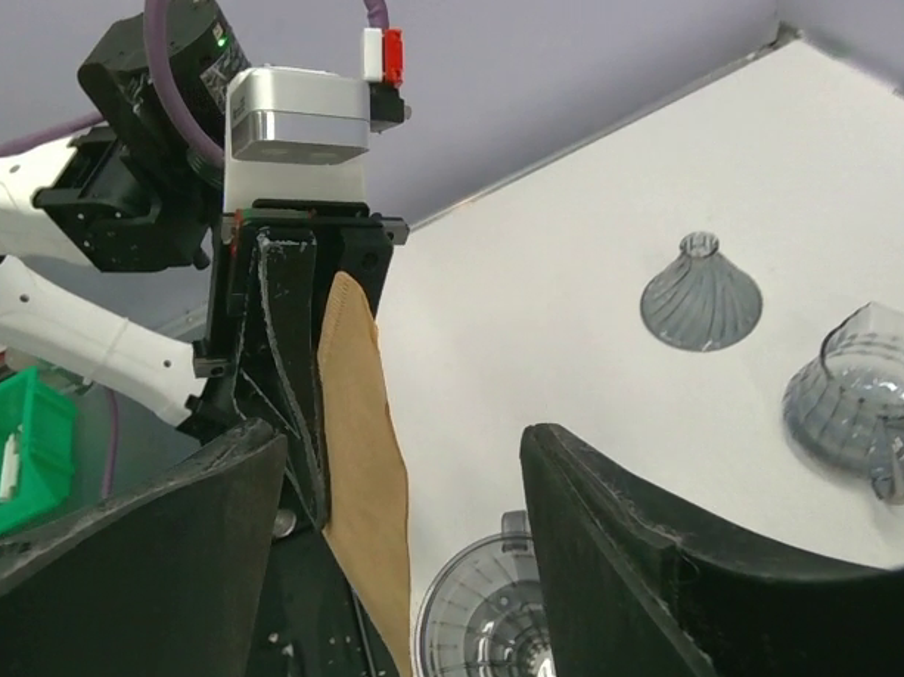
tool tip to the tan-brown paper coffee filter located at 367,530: 10.0 cm.
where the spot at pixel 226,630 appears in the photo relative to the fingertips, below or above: Below.
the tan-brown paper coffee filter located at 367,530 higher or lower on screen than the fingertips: Lower.
